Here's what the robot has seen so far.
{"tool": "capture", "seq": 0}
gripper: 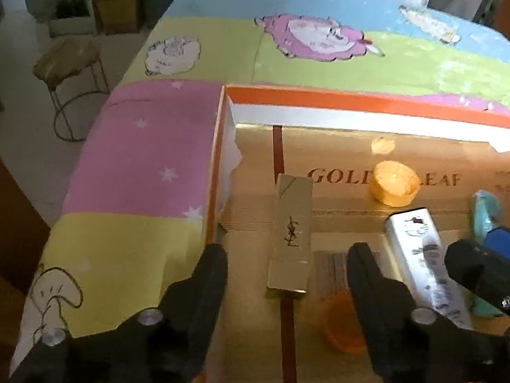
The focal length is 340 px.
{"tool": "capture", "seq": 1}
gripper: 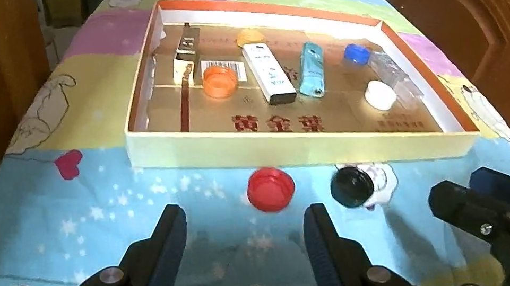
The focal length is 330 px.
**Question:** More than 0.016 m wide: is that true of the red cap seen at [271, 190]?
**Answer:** yes

